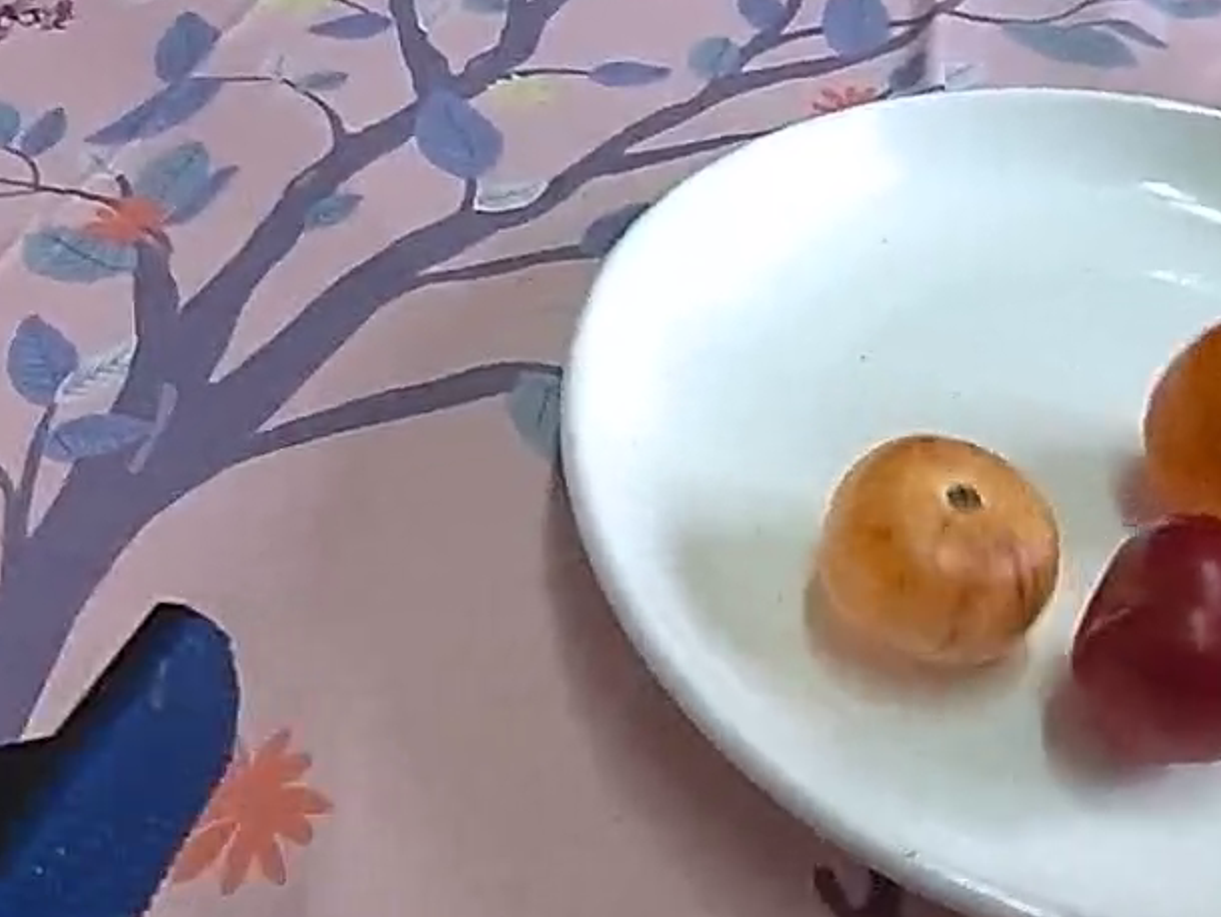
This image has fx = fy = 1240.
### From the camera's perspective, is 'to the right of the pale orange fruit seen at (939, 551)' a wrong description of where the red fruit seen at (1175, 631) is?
no

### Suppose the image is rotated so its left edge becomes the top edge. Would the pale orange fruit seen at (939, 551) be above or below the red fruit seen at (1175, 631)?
above

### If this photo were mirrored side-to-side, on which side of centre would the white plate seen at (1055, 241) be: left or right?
left

